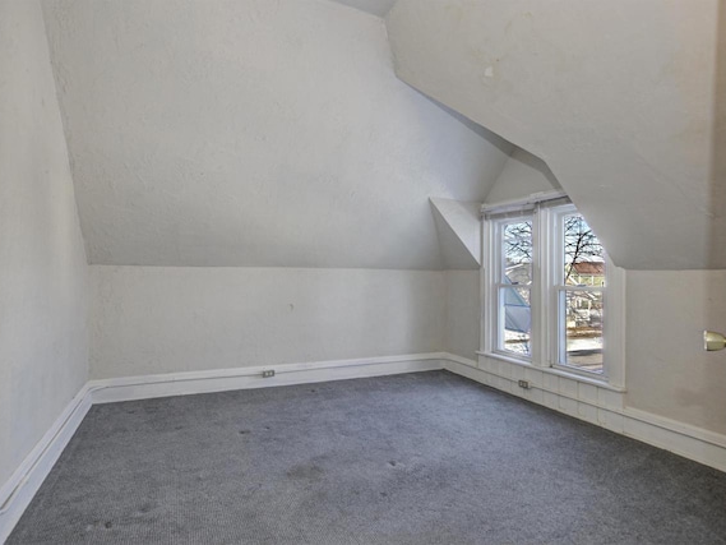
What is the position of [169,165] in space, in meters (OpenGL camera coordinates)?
(-1.37, 0.76, -3.20)

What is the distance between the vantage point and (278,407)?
356cm

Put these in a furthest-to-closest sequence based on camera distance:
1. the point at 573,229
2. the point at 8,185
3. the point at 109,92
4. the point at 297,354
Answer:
the point at 297,354 > the point at 573,229 > the point at 109,92 > the point at 8,185

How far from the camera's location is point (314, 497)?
2171mm

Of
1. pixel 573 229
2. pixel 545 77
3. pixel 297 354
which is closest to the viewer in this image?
pixel 545 77

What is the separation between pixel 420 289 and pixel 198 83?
2.96 m

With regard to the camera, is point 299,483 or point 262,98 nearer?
point 299,483

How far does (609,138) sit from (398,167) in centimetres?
171

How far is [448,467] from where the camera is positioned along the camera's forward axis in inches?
97.3

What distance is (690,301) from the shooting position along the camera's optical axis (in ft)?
8.55

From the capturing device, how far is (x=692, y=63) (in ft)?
5.87

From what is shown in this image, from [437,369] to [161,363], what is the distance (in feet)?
8.94

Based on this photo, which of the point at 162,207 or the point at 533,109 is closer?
the point at 533,109

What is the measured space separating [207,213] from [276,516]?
7.86 feet

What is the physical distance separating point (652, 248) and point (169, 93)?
3086mm

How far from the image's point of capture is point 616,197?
2.57m

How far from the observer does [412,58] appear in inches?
110

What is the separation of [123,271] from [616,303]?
3.80 meters

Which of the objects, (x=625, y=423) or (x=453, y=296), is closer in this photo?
(x=625, y=423)

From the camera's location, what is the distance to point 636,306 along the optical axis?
114 inches

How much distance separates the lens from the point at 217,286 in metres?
4.06

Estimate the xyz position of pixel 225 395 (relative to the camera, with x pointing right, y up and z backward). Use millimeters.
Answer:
(-1193, -1062, -3909)

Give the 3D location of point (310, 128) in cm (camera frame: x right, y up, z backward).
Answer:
(-37, 103, -320)
